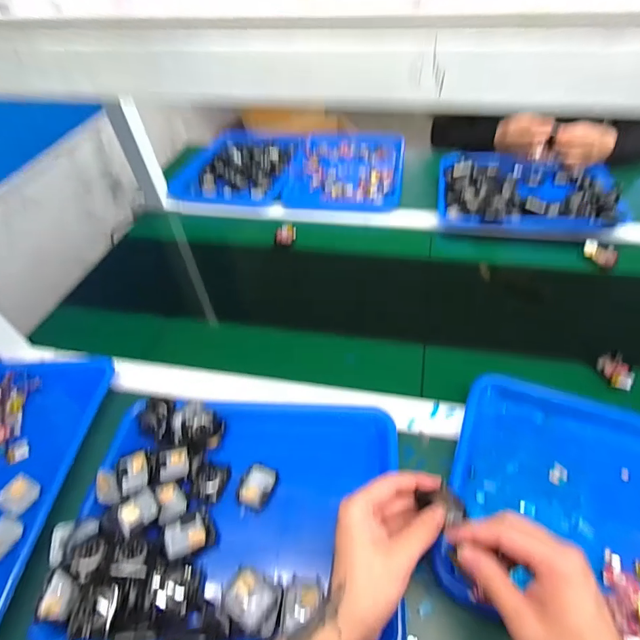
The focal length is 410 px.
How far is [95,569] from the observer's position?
395 mm

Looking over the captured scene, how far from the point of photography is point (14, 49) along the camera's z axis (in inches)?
20.67

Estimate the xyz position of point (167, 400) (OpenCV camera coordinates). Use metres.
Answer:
(-0.184, 0.098, 0.509)

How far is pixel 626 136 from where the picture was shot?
906mm

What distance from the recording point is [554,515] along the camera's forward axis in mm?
411

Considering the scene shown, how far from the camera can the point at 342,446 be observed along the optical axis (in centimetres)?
47.8

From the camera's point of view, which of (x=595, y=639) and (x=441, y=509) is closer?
(x=595, y=639)

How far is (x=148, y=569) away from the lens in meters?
0.39

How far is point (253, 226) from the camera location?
2.657 ft

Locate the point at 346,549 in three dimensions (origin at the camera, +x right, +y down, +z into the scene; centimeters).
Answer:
(2.1, 17.8, 32.0)

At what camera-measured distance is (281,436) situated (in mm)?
496

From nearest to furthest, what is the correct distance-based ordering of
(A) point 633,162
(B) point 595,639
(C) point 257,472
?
(B) point 595,639, (C) point 257,472, (A) point 633,162

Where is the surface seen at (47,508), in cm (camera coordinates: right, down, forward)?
(-28.9, 20.1, 45.4)

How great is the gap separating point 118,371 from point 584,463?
1.925ft

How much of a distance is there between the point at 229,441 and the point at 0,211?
1125mm

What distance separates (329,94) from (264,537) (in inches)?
63.00

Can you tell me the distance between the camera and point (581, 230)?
67.5 centimetres

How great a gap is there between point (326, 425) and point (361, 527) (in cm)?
17.9

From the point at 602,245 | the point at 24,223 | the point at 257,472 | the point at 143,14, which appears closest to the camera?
the point at 143,14

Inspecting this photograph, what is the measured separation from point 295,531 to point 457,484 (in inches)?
6.98

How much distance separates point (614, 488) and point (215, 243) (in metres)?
0.82

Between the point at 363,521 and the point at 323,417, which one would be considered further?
the point at 323,417

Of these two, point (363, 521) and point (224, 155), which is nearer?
point (363, 521)
